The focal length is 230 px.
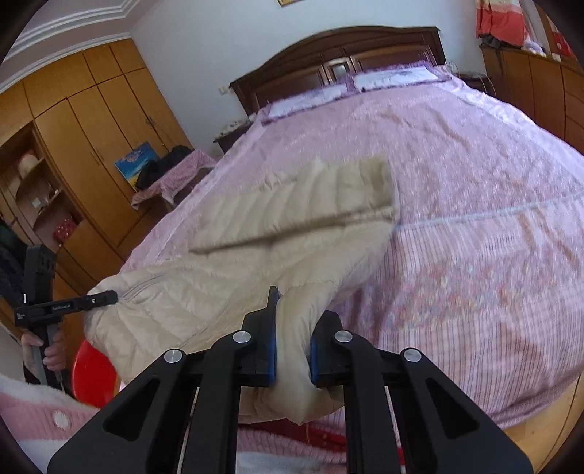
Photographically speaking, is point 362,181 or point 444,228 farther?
point 362,181

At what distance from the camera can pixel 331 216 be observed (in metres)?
0.320

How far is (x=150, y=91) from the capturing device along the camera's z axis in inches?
73.57

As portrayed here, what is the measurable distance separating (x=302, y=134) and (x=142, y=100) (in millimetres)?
2191

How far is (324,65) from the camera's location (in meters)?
1.550

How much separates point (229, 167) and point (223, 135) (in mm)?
1191

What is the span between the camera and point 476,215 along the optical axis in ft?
0.868

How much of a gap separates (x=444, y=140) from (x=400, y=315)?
0.507 metres

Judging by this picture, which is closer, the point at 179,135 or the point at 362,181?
the point at 362,181

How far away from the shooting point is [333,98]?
4.401 ft

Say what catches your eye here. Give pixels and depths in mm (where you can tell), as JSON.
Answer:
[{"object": "wardrobe", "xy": [91, 120]}, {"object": "red stool", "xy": [91, 371]}, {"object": "jacket", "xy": [277, 233], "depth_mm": 368}]

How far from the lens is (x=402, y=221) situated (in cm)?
33.0

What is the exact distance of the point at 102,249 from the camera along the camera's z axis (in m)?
1.471

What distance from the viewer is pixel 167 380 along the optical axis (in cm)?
5.3

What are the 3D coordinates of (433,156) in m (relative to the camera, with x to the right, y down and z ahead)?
(0.331, -0.188, 0.420)

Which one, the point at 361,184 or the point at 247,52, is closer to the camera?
the point at 361,184

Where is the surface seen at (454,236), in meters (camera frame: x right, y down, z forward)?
(0.232, -0.004, 0.257)

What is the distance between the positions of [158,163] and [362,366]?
2099mm
